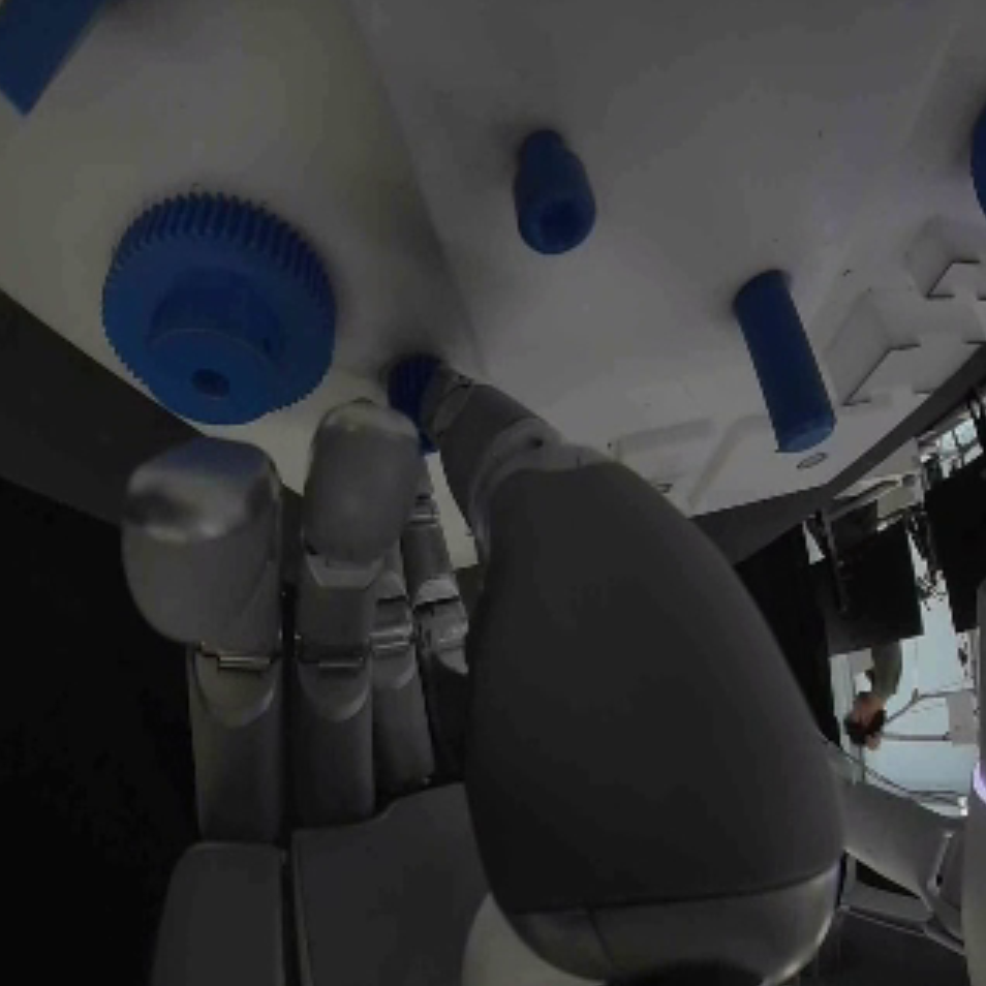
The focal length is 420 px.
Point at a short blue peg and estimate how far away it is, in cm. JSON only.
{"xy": [553, 190], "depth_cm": 5.5}
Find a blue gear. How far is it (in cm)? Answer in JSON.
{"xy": [218, 311], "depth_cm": 7.2}
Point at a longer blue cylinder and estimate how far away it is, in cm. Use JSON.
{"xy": [782, 355], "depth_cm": 8.5}
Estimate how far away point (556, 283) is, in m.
0.091
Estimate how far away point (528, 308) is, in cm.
9.7
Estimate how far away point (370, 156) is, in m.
0.067
